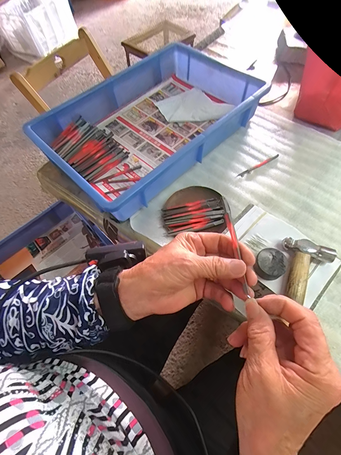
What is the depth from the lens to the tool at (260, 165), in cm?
46.0
